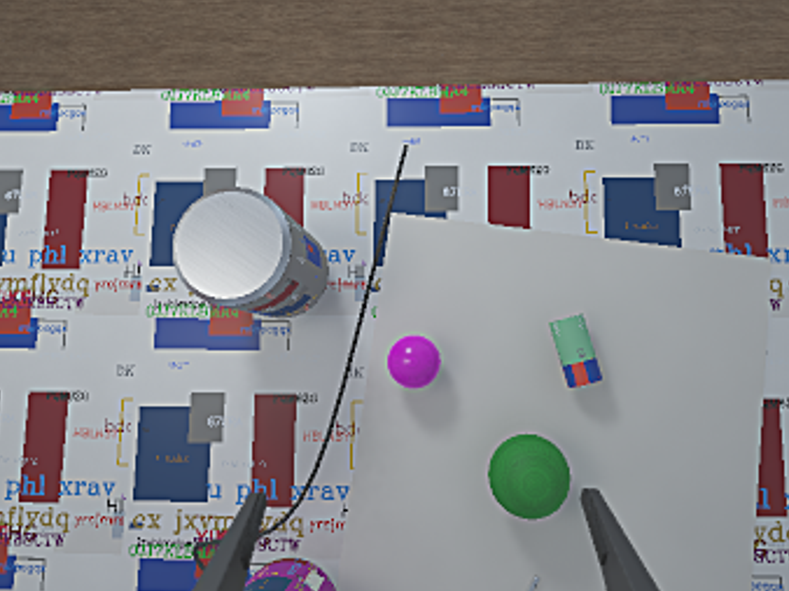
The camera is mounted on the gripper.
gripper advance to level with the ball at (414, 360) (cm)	21
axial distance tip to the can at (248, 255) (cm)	20
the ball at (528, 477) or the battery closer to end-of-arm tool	ball
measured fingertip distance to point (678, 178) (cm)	38
